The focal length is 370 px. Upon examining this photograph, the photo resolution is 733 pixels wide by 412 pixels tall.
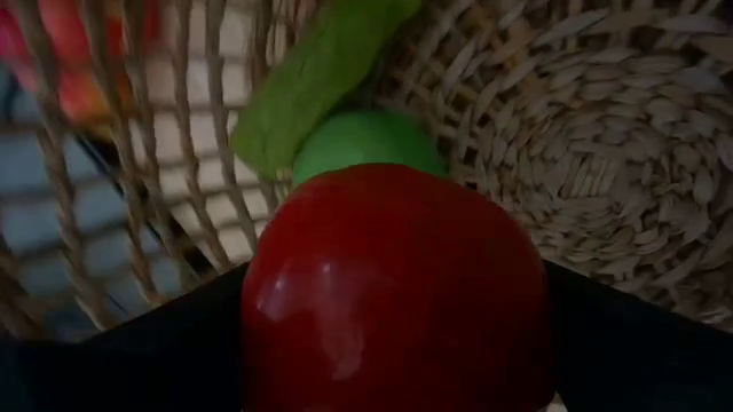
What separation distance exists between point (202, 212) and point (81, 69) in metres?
0.096

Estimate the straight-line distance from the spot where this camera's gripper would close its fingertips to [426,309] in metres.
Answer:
0.041

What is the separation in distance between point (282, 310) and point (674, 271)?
0.212m

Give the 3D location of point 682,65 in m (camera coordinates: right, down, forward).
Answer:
(0.136, -0.062, 0.159)

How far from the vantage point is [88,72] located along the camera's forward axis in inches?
6.16

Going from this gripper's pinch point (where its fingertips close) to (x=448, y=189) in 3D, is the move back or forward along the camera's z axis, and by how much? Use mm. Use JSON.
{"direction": "back", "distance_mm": 27}

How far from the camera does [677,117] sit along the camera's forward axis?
0.166 metres

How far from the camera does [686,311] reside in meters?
0.192

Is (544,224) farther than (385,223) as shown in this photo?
Yes

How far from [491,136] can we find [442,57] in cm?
5.0

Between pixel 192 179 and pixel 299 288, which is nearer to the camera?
pixel 299 288

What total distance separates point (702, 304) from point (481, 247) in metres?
0.191

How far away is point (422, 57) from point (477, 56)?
0.029 m

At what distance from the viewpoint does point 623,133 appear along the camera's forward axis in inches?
6.99

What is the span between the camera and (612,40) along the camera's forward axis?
0.166 metres

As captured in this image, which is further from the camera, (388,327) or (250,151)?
(250,151)

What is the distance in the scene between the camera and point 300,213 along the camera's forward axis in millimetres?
78

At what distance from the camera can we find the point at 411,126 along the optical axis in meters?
0.188

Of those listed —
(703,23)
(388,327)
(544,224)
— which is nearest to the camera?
(388,327)

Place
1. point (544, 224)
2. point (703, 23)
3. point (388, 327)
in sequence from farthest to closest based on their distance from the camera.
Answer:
point (544, 224) > point (703, 23) > point (388, 327)

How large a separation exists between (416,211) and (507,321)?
1.16 inches

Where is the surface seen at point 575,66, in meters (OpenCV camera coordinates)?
(0.098, -0.068, 0.175)

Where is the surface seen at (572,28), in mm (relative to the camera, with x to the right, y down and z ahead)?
(94, -84, 170)

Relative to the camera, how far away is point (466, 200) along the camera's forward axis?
0.082m

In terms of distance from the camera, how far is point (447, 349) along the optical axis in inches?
2.73

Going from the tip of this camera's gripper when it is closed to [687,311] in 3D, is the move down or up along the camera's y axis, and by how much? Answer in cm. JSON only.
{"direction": "down", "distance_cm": 3.5}

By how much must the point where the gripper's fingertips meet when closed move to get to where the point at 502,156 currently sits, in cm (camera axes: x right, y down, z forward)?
(6.3, -4.8, 9.4)
